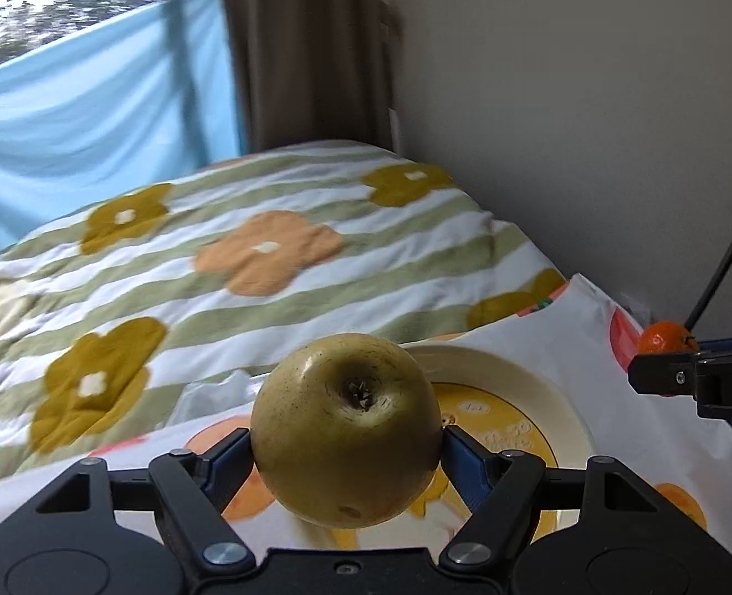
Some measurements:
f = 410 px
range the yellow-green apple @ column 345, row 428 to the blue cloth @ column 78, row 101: 149 cm
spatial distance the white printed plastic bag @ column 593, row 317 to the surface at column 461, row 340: 13 cm
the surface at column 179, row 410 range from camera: 40 cm
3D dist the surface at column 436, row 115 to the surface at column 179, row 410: 110 cm
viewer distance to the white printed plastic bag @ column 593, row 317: 35 cm
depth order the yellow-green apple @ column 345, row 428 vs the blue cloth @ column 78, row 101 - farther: The blue cloth
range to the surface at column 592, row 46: 62 cm
